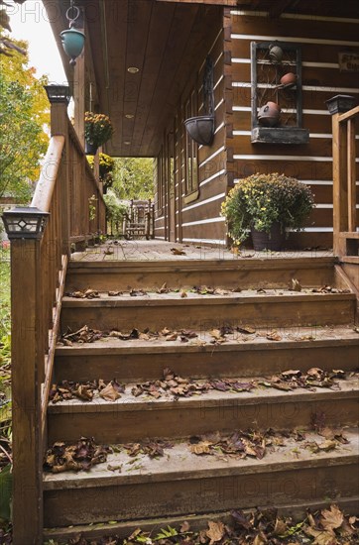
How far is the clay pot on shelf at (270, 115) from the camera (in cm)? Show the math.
Edges: (269, 101), (269, 126)
Real span ≈ 27.2 cm
Span in the image = 126 - 101 = 25 px
Focal length ≈ 460 px
Depth = focal length × real span / span in the image = 460 × 27.2 / 25 = 500.5 cm
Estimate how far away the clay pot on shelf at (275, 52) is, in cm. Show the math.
Edges: (275, 44), (275, 63)
Real span ≈ 19.8 cm
Span in the image = 63 - 44 = 19 px
Depth = focal length × real span / span in the image = 460 × 19.8 / 19 = 479.4 cm
